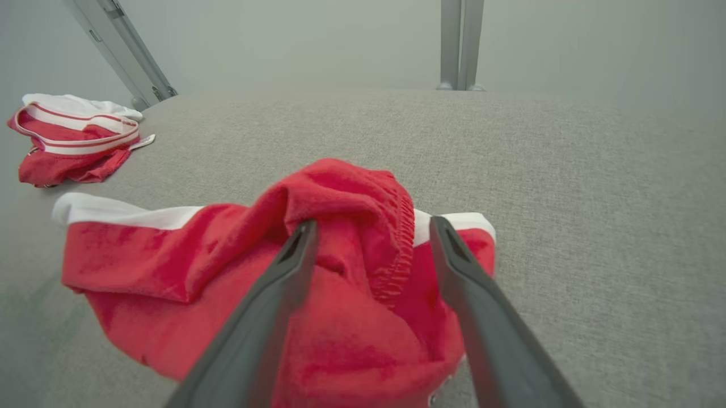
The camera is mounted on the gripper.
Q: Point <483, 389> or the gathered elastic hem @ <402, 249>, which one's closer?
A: Point <483, 389>.
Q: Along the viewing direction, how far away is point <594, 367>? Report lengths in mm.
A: About 124mm.
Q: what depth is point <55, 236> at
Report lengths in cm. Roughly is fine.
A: About 27cm.
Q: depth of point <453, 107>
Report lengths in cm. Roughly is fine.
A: About 30cm.
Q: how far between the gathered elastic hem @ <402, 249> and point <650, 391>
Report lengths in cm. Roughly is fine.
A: About 12cm.
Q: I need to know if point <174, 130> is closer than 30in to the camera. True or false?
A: True.
